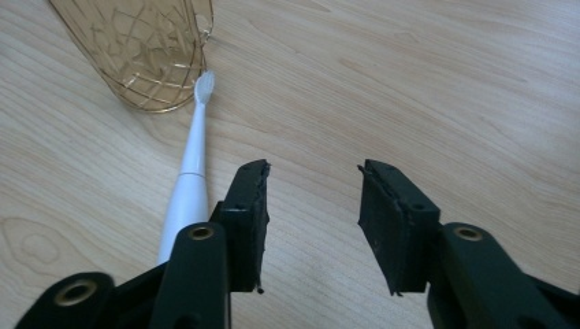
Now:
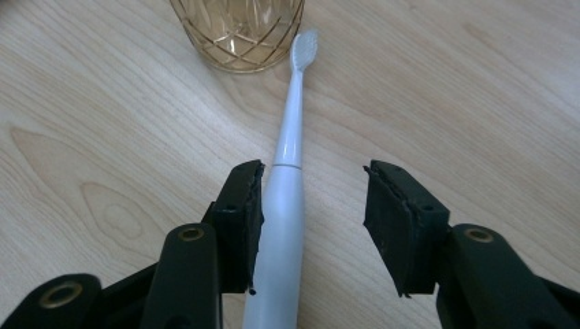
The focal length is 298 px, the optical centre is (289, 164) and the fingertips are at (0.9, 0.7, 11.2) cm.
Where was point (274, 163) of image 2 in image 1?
[179, 174]
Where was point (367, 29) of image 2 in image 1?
[262, 70]
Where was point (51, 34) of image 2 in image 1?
out of view
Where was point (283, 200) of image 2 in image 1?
[186, 203]
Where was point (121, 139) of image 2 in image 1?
[46, 176]
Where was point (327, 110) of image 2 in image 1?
[231, 132]
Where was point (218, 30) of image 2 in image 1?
[126, 75]
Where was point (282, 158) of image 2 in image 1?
[186, 169]
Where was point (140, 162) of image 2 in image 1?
[62, 194]
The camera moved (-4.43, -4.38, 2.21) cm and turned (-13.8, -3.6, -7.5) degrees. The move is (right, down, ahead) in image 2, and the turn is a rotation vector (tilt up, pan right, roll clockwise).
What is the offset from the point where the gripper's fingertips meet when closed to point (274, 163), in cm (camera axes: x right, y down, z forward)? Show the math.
Match in image 1: (179, 174)
Lens distortion: small
Without the rotation = (179, 174) rotated by (13.8, 3.6, 7.5) degrees = (202, 89)
Parallax in y = 89 - 163 = -74 px
Pixels from centre = 89 - 164 = -75 px
Depth = (focal length × move down - pixels from centre × move ahead) / parallax = (298 × (-4.38) - (-75) × 2.21) / (-74) = (-1305.24 - (-165.75)) / (-74) = -1139.49 / (-74) = 15.4 cm
Right of the camera = (x - centre x) × depth / focal length = (274 - 289) × 15.4 / 298 = -0.8 cm
Down from the camera = (y - centre y) × depth / focal length = (163 - 164) × 15.4 / 298 = -0.1 cm
From the fingertips = (right, down, depth) - fingertips = (-0.8, -0.1, 15.4) - (0.9, 0.7, 11.2) = (-1.7, -0.8, 4.2) cm
Between the fingers? no
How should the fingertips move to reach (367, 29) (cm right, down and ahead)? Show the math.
Match in image 1: (262, 70)
Lens distortion: small
Without the rotation = (262, 70) rotated by (13.8, 3.6, 7.5) degrees = (298, -19)
Parallax in x = 298 - 367 = -69 px
Pixels from centre = 298 - 289 = 9 px
Depth = (focal length × move right - pixels from centre × move ahead) / parallax = (298 × (-4.43) - 9 × 2.21) / (-69) = (-1320.14 - 19.89) / (-69) = -1340.03 / (-69) = 19.4 cm
Right of the camera = (x - centre x) × depth / focal length = (367 - 289) × 19.4 / 298 = 5.1 cm
Down from the camera = (y - centre y) × depth / focal length = (29 - 164) × 19.4 / 298 = -8.8 cm
From the fingertips = (right, down, depth) - fingertips = (5.1, -8.8, 19.4) - (0.9, 0.7, 11.2) = (4.2, -9.5, 8.2) cm
Between the fingers? no
